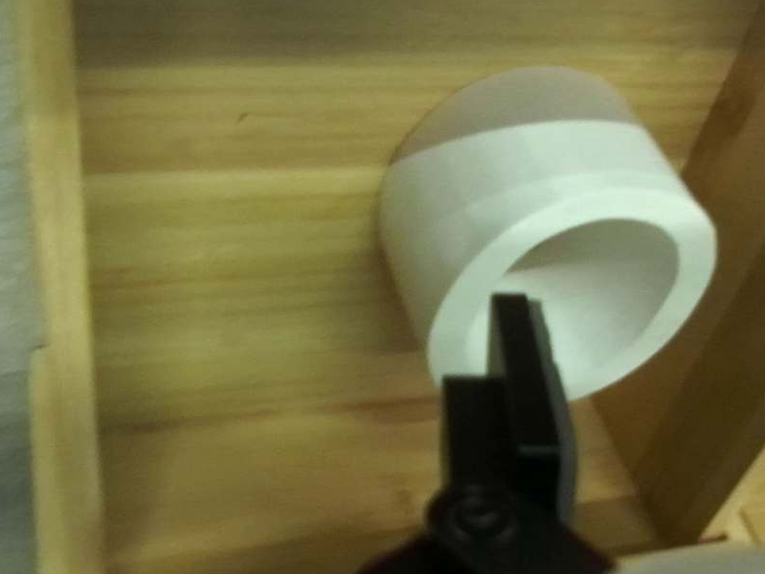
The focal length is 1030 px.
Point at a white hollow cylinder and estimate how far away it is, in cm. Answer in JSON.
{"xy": [537, 203], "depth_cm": 18.8}
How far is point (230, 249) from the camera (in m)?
0.229
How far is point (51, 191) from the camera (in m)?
0.124
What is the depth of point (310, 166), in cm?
21.6
